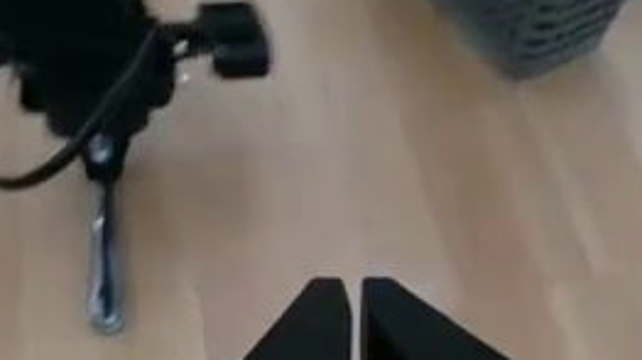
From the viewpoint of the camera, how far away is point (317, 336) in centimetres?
8.5

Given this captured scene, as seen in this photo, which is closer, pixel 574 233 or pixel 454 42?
pixel 574 233

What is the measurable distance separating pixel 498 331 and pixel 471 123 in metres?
0.14

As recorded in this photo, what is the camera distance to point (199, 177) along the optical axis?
469mm

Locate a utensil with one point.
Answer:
(104, 268)

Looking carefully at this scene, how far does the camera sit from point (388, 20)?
555 mm

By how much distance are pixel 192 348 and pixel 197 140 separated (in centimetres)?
13.4

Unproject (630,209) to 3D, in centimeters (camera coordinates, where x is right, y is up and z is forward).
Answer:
(18.4, -1.8, 48.3)

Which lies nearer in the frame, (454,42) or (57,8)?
(57,8)

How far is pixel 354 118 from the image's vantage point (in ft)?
1.65

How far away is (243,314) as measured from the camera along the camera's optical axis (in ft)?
1.39

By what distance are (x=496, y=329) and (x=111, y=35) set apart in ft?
0.82

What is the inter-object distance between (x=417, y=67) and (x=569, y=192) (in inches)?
5.00

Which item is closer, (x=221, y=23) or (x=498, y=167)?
(x=221, y=23)

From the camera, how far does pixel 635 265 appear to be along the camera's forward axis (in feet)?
1.51

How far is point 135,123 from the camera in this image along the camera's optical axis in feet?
1.22

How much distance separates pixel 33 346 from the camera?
40.2 cm

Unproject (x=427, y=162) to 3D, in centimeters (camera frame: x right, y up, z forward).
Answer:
(6.4, 1.0, 48.9)
